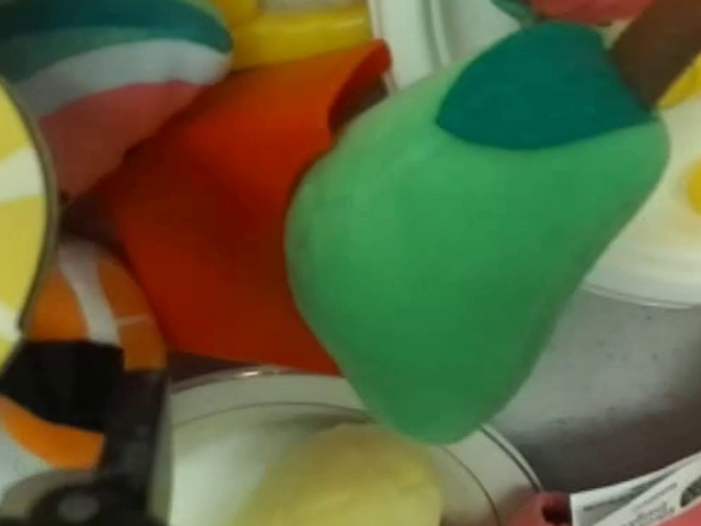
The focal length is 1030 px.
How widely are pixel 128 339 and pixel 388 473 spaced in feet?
0.316

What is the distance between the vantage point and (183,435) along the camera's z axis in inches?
11.40

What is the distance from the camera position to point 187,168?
0.680ft

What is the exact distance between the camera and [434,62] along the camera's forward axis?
0.724 ft

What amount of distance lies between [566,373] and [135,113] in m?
0.159

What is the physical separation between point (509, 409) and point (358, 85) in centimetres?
13.0

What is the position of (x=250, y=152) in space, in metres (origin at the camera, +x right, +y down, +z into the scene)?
(-0.020, -0.022, 0.205)

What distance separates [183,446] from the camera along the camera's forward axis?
0.291 m

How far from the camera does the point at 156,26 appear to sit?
186mm

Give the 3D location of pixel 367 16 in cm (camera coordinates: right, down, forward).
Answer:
(0.3, -5.4, 22.8)

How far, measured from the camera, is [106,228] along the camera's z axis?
217mm

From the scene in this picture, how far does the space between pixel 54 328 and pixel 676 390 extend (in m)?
0.181

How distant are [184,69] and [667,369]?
0.568 feet

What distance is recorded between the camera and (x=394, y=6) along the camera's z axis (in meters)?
0.214

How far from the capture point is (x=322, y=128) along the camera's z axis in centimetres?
20.2

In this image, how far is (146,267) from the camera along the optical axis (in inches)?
8.64

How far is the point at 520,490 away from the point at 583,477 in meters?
0.027

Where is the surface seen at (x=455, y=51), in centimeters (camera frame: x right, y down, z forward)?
(2.2, -4.5, 22.4)
